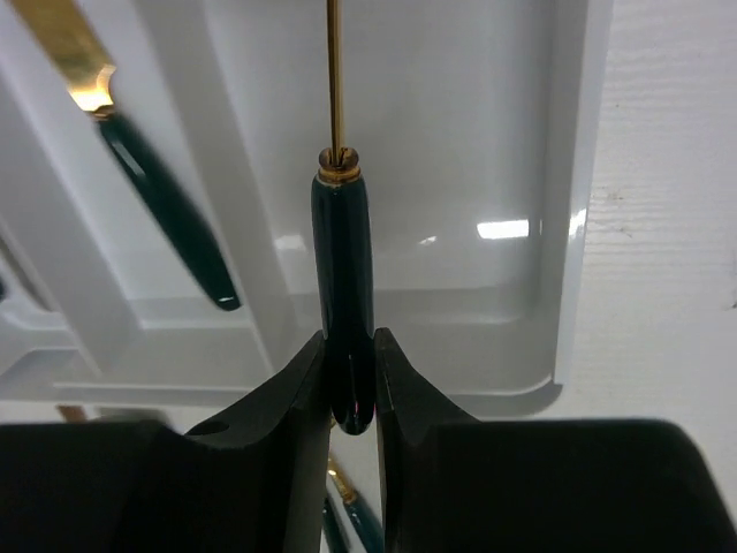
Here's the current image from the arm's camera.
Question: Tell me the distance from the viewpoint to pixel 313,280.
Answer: 0.180 meters

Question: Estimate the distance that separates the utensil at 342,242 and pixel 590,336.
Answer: 0.135 meters

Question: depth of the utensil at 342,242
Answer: 0.090 meters

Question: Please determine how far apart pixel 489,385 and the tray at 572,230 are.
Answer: 0.058 meters

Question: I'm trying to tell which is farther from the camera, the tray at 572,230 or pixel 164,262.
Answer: pixel 164,262

